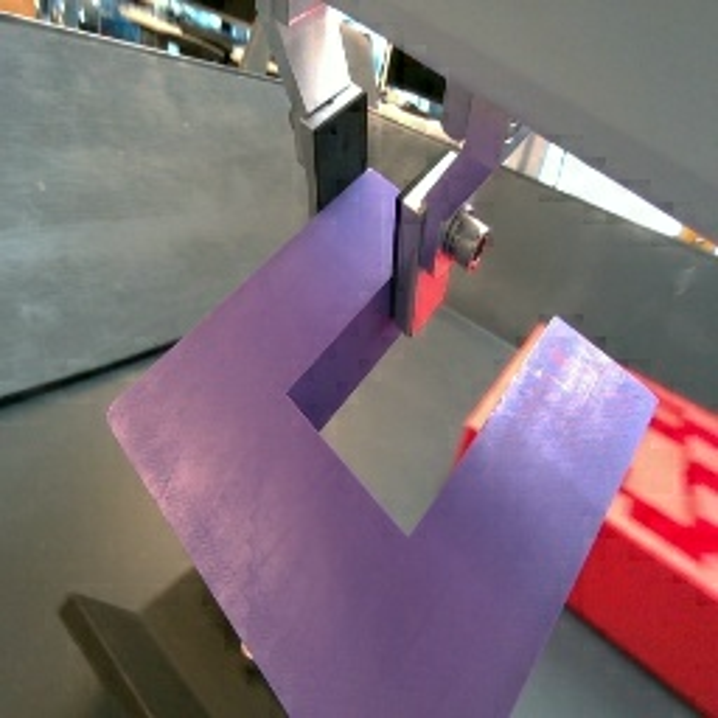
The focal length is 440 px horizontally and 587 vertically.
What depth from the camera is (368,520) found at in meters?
0.144

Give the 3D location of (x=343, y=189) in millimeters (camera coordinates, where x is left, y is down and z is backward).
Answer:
(4, -61, -212)

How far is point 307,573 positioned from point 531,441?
0.275 ft

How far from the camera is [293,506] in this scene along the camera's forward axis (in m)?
0.146

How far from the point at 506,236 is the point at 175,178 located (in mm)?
374

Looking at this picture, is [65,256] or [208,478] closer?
[208,478]

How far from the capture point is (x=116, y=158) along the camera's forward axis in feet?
1.135

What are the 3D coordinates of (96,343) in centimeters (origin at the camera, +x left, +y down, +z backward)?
(17.5, -0.8, -29.9)

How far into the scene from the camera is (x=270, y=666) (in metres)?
0.126

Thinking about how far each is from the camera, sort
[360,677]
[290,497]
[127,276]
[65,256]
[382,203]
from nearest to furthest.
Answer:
[360,677] < [290,497] < [382,203] < [65,256] < [127,276]

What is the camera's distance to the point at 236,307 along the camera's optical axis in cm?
18.1

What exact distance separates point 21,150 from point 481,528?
13.45 inches

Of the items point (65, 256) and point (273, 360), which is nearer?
point (273, 360)

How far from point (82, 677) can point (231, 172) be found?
13.92 inches

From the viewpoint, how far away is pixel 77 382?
290 mm

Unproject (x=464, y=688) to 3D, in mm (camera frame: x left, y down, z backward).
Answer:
(-32, 70, -123)

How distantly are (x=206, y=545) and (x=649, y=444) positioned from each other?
346mm

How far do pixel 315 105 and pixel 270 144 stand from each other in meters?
0.328

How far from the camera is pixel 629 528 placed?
23.6cm

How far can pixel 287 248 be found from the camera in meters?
0.196

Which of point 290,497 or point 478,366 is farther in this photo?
point 478,366

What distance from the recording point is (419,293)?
18.8 centimetres

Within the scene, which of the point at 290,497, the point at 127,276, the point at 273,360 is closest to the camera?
the point at 290,497
